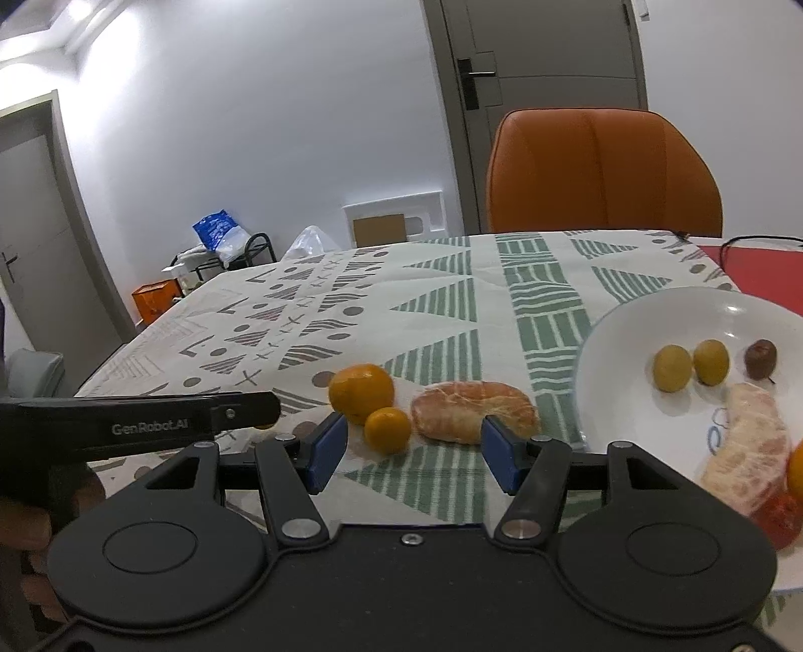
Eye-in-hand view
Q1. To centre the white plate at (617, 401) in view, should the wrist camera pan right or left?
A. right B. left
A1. A

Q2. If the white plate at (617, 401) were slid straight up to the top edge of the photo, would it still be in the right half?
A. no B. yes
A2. B

